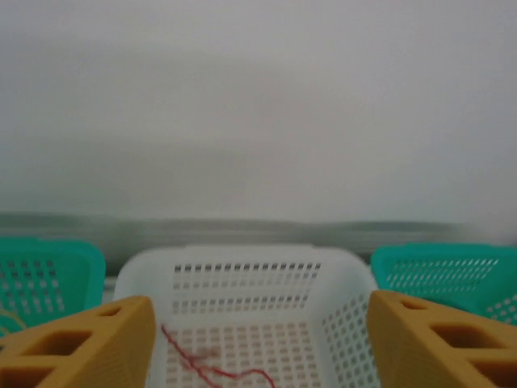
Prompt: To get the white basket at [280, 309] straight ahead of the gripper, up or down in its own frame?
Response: down

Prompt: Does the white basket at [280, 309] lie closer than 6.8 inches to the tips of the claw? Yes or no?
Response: no

